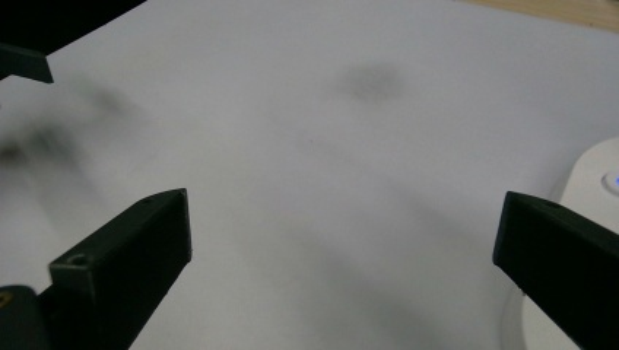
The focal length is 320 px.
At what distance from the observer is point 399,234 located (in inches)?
8.21

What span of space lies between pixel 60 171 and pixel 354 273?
30.0 centimetres

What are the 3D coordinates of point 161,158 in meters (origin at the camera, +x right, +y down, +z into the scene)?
(-0.136, -0.015, 0.292)

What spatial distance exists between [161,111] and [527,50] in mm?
358

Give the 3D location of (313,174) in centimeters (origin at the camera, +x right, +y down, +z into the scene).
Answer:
(0.3, 0.0, 24.9)

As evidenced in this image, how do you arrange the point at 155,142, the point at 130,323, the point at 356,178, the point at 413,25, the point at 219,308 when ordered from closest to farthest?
the point at 130,323 < the point at 219,308 < the point at 356,178 < the point at 155,142 < the point at 413,25

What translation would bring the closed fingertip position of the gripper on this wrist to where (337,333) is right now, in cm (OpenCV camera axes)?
(0.8, 8.5, 6.9)

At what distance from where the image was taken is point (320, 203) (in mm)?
233

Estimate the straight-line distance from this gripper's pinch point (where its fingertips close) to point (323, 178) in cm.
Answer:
13.3

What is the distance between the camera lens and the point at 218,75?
1.149 feet

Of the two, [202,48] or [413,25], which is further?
[202,48]

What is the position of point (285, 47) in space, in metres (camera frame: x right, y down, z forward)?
(-0.026, -0.144, 0.357)

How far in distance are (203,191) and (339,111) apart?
13.5 centimetres

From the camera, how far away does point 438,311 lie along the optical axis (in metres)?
0.178

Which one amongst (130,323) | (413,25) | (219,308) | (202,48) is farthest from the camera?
(202,48)

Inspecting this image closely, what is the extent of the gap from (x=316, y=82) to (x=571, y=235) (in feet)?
0.882

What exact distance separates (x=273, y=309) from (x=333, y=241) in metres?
0.058

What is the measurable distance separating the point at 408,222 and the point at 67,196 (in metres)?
0.296

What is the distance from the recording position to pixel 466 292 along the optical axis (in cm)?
18.1

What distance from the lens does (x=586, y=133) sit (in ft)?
0.736

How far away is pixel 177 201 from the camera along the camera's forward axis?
8.4cm

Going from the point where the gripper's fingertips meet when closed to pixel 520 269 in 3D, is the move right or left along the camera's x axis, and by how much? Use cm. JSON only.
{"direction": "right", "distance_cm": 4.7}

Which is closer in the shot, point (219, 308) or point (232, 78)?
point (219, 308)

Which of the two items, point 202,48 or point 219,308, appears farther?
point 202,48

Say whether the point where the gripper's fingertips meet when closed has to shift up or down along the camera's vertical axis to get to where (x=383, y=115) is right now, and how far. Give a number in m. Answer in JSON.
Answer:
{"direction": "up", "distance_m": 0.057}

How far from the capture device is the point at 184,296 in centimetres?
21.2

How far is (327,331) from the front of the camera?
183mm
